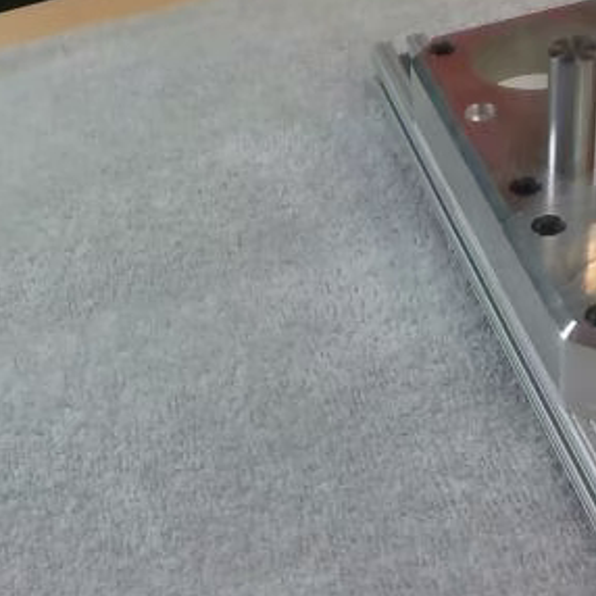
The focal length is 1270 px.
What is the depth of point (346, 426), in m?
0.424
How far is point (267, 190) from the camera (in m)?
0.529
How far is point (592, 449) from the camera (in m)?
0.371
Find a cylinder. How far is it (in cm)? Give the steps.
Pixel: (574, 55)
Edges: (576, 36), (576, 176)
Apparent size = 176 - 36 = 140 px
Real size ≈ 4.4 cm
Distance = focal length · real size / apparent size = 1270 · 4.4 / 140 = 39.9 cm
